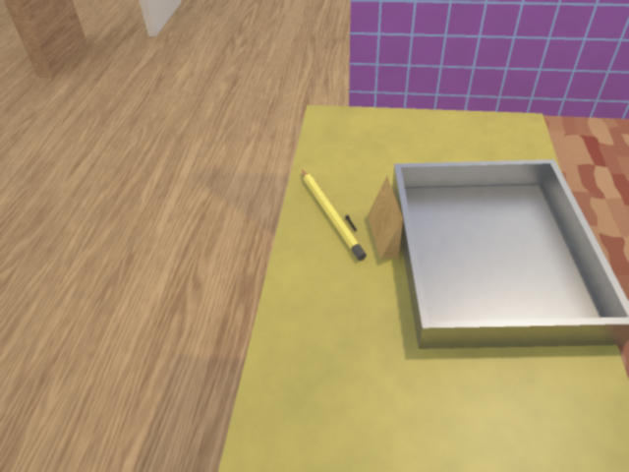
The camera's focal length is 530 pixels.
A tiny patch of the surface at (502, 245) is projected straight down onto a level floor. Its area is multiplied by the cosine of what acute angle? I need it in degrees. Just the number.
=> 0
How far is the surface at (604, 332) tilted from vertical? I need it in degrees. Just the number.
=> 0
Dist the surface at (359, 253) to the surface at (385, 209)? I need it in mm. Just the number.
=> 48
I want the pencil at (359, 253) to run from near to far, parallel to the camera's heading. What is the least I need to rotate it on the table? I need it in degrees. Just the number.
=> 22
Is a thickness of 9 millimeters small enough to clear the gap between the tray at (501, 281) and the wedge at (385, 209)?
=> No
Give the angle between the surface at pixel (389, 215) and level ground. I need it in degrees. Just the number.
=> 71
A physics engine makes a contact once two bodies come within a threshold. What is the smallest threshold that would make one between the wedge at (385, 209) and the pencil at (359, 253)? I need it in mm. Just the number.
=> 13
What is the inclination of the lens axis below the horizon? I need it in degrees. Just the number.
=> 45
